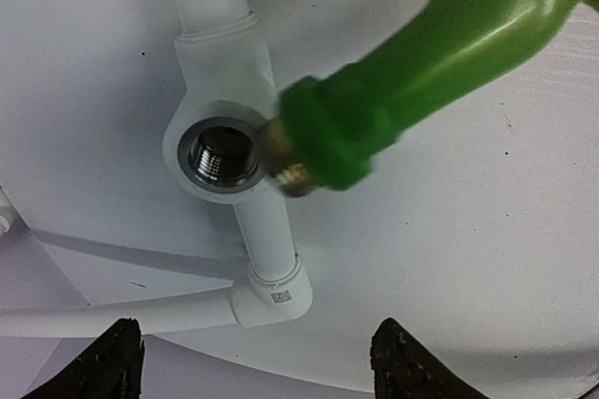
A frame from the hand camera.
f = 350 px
<question>Making a collage where they overlap and the real depth order is kept, which of the socket at <216, 156> or the green faucet at <434, 51> goes behind?</question>
<answer>The socket.</answer>
<question>If you scanned the image starting at its left edge, which would you reach last, the socket at <216, 156> or the green faucet at <434, 51>?</question>
<answer>The green faucet.</answer>
<question>If the green faucet at <434, 51> were pushed directly toward the centre of the photo, which way would it move in the image, left or right?</question>
<answer>Left.</answer>
<question>Going from the top of the image toward the bottom, which do you get to later: the socket at <216, 156> or the green faucet at <434, 51>?</question>
<answer>The socket.</answer>
<question>If a printer prints this photo starting from its bottom edge, which of the socket at <216, 156> or the green faucet at <434, 51> gets printed first?</question>
<answer>The socket.</answer>
<question>Assuming they are the same real size, which would fill more of this camera's frame, the green faucet at <434, 51> or the socket at <216, 156>?</question>
<answer>The green faucet.</answer>
